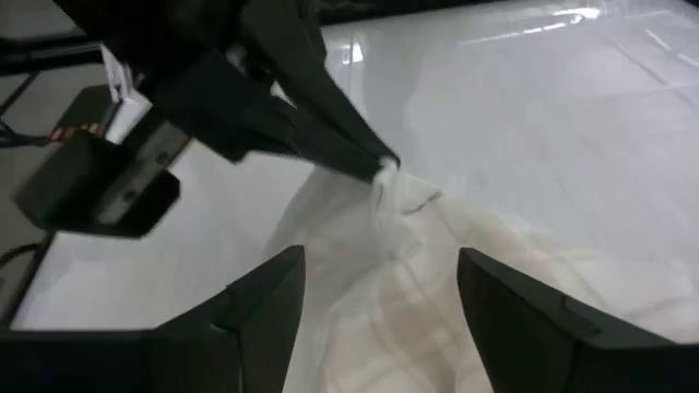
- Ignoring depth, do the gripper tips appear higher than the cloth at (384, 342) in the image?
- Yes.
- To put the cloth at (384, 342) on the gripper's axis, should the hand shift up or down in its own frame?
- Down.
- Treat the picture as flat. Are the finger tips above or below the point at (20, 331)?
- Above.
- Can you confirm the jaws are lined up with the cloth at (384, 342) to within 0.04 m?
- No.
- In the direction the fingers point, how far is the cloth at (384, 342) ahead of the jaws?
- Around 6.6 cm.
